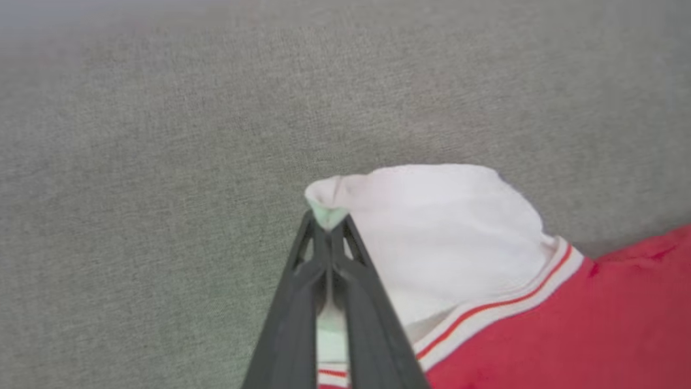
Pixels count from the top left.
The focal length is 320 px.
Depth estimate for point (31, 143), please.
about 0.188 m
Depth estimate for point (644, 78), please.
about 0.240 m
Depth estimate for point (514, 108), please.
about 0.222 m
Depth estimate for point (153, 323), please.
about 0.182 m
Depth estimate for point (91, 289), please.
about 0.181 m
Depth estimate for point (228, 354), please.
about 0.184 m
